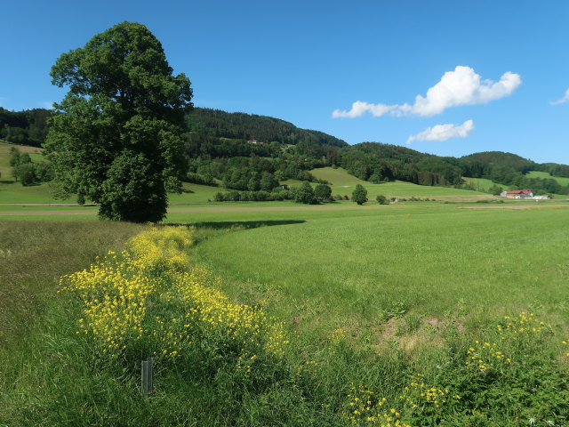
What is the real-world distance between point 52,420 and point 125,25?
1253 inches

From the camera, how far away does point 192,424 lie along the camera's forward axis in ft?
12.9

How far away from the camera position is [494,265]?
13836 millimetres

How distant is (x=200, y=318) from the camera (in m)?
6.31

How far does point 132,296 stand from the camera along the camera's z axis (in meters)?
6.46

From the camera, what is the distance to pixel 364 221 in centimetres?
4256

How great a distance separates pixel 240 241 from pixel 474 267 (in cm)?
1499

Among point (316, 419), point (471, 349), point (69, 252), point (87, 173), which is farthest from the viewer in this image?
point (87, 173)

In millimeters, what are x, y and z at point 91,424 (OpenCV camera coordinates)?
(-2295, 2506, 3646)

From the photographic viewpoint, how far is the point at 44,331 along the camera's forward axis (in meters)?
5.41

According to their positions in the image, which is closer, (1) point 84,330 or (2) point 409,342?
(1) point 84,330

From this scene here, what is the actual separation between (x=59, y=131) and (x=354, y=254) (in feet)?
83.0

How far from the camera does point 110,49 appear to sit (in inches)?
1027

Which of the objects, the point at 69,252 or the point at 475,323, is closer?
the point at 475,323

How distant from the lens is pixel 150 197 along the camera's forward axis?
26.4 m

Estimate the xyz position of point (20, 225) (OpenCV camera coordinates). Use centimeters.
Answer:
(-1853, 84, 2159)

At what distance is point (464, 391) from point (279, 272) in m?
8.89

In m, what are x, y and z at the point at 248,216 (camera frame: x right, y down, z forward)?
(-6.08, 0.53, 51.91)

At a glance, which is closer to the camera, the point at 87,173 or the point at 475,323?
the point at 475,323

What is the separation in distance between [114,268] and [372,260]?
1154 cm

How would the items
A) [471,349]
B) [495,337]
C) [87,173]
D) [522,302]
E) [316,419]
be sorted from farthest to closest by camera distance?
1. [87,173]
2. [522,302]
3. [495,337]
4. [471,349]
5. [316,419]

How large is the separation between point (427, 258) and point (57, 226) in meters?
23.7

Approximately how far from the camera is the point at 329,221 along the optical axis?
4259 centimetres
